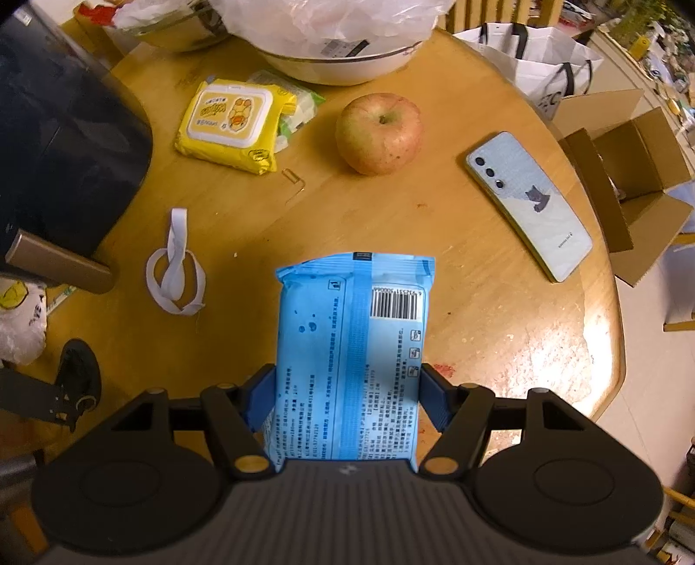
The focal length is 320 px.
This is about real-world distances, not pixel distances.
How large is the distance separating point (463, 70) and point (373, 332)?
0.376 metres

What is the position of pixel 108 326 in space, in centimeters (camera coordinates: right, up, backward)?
(-28.1, -4.1, -29.8)

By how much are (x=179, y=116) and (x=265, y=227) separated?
8.39 inches

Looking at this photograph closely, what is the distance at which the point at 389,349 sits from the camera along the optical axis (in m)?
0.120

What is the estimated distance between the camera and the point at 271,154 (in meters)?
0.274

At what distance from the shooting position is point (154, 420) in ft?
0.210

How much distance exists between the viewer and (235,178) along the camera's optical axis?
1.009 feet

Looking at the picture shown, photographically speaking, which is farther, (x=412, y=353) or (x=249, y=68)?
(x=249, y=68)

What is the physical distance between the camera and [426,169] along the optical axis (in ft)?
0.980

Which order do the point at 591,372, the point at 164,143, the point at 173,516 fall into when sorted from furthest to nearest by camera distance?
the point at 164,143 → the point at 591,372 → the point at 173,516

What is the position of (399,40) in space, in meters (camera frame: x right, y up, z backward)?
(0.037, 0.191, -0.191)

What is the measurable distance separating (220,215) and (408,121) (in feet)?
0.658

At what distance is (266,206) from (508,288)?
0.247 meters

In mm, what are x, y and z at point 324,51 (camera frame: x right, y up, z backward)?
(-24, 217, -235)

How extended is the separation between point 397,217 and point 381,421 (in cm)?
21.6

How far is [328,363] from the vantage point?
11.8 centimetres

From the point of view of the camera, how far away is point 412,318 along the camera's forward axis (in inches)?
4.84

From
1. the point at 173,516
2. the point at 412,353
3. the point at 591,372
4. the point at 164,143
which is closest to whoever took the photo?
the point at 173,516

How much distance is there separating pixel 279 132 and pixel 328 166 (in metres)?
0.065

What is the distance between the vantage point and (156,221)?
0.308m

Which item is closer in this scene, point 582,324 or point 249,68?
point 582,324

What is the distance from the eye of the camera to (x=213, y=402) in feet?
0.256

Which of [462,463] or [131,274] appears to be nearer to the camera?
[462,463]
